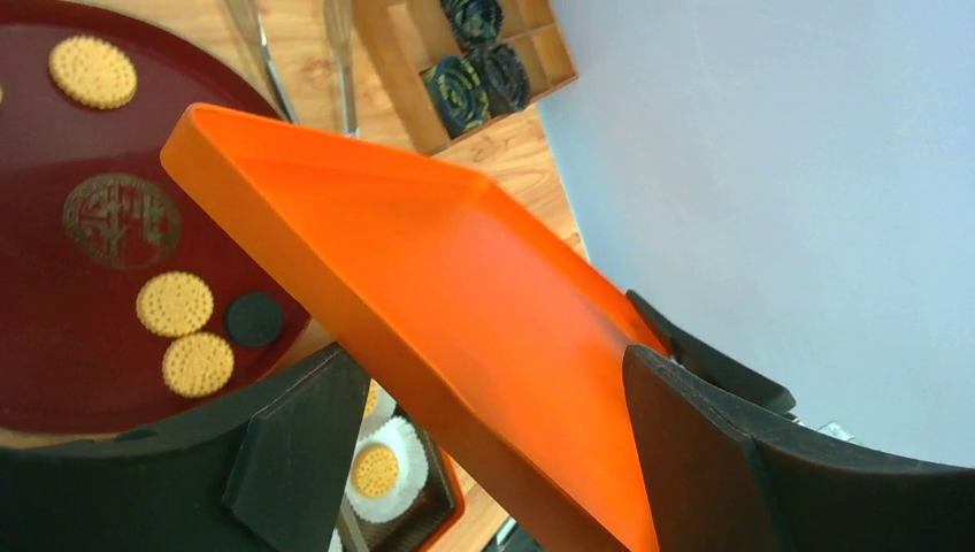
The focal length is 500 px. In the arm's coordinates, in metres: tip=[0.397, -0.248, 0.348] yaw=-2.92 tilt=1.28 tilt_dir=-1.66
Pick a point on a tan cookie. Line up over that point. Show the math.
Tan cookie: at (174, 301)
Spot straight below the gripper: (189, 381)
Gap right in the image ≈ -0.020 m
Gap up in the image ≈ 0.058 m
Image right, in the arm's axes = (cos(yaw), sin(yaw)) = (cos(-2.92), sin(-2.92)) = (-0.976, -0.220)
Image up, in the arm's axes = (-sin(yaw), cos(yaw)) = (0.220, -0.976)
Move = gap right × image right + gap up × image up = -0.020 × (-0.976, -0.220) + 0.058 × (0.220, -0.976) = (0.032, -0.052) m
New position = tip + move = (0.397, -0.248) + (0.032, -0.052) = (0.429, -0.300) m
Distance to move = √(0.032² + (-0.052)²) = 0.061 m
Lined up before the move (within 0.02 m)? 0.061 ≥ 0.02, so no
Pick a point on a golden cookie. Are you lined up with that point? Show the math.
Golden cookie: at (198, 359)
Spot straight below the gripper: (189, 381)
Gap right in the image ≈ 0.003 m
Gap up in the image ≈ 0.018 m
Image right, in the arm's axes = (cos(yaw), sin(yaw)) = (cos(-2.92), sin(-2.92)) = (-0.976, -0.220)
Image up, in the arm's axes = (-sin(yaw), cos(yaw)) = (0.220, -0.976)
Move = gap right × image right + gap up × image up = 0.003 × (-0.976, -0.220) + 0.018 × (0.220, -0.976) = (0.001, -0.018) m
New position = tip + move = (0.397, -0.248) + (0.001, -0.018) = (0.398, -0.266) m
Distance to move = √(0.001² + (-0.018)²) = 0.018 m
Lined up (within 0.02 m)? 0.018 < 0.02, so yes
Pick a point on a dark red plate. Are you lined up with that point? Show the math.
Dark red plate: at (102, 224)
Spot straight below the gripper: (189, 381)
Gap right in the image ≈ -0.072 m
Gap up in the image ≈ 0.105 m
Image right, in the arm's axes = (cos(yaw), sin(yaw)) = (cos(-2.92), sin(-2.92)) = (-0.976, -0.220)
Image up, in the arm's axes = (-sin(yaw), cos(yaw)) = (0.220, -0.976)
Move = gap right × image right + gap up × image up = -0.072 × (-0.976, -0.220) + 0.105 × (0.220, -0.976) = (0.093, -0.087) m
New position = tip + move = (0.397, -0.248) + (0.093, -0.087) = (0.490, -0.335) m
Distance to move = √(0.093² + (-0.087)²) = 0.127 m
Lined up (within 0.02 m)? 0.127 ≥ 0.02, so no
